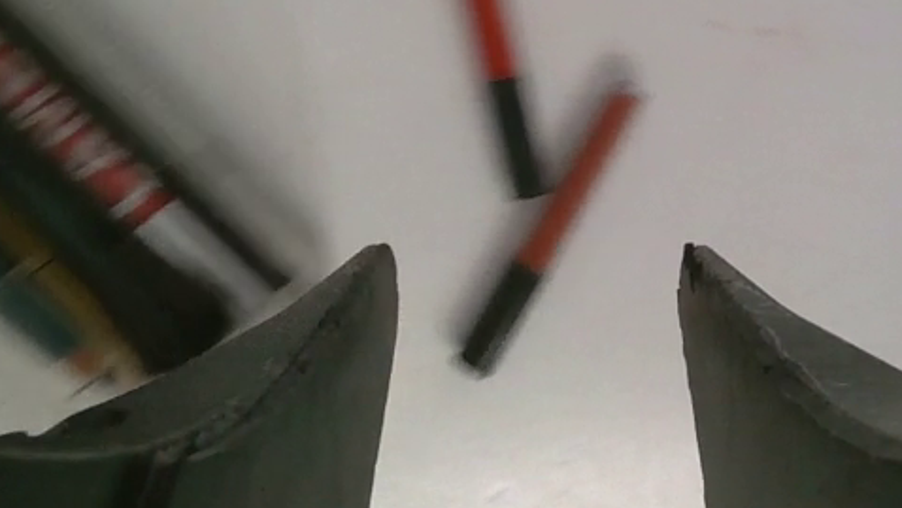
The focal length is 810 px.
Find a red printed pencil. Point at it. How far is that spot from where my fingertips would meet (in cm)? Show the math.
Where the fingertips would meet: pixel (537, 262), depth ≈ 14.9 cm
Red printed pencil: pixel (533, 257), depth ≈ 25.8 cm
Forward = object depth − fingertip depth = 25.8 − 14.9 = 10.9 cm
Right of the fingertips ≈ -0.2 cm
Down from the fingertips ≈ 1.2 cm
Distance = √(forward² + right² + down²) = √(10.9² + (-0.2)² + 1.2²) = 11.0 cm
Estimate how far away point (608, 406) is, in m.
0.28
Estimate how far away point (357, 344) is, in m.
0.11
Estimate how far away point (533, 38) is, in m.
0.26
